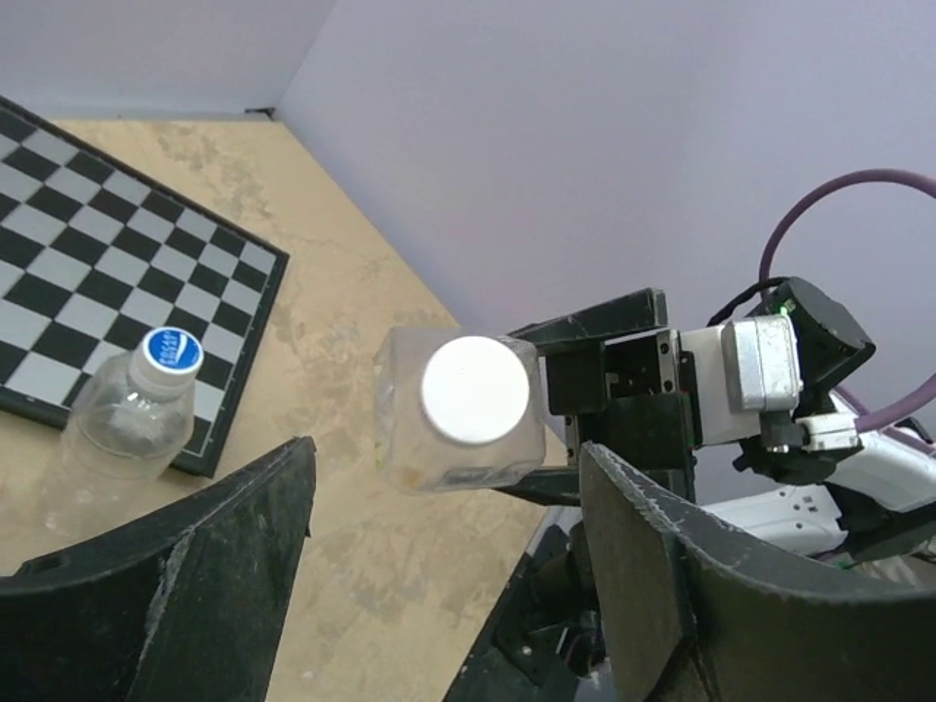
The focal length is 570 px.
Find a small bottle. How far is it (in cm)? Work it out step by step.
Location: (132, 420)
Edge pixels: (77, 399), (166, 468)
Apparent span = √((166 - 77)² + (468 - 399)²) = 113 px
True span ≈ 6.4 cm
Distance from the camera = focal length × true span / apparent span = 570 × 6.4 / 113 = 32.3 cm
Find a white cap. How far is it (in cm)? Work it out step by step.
Location: (476, 380)
Edge pixels: (426, 366), (523, 414)
Apparent span = √((523 - 426)² + (414 - 366)²) = 108 px
True span ≈ 3.8 cm
Distance from the camera = focal length × true span / apparent span = 570 × 3.8 / 108 = 20.1 cm
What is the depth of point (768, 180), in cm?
67.4
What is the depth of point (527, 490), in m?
0.310
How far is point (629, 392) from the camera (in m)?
0.334
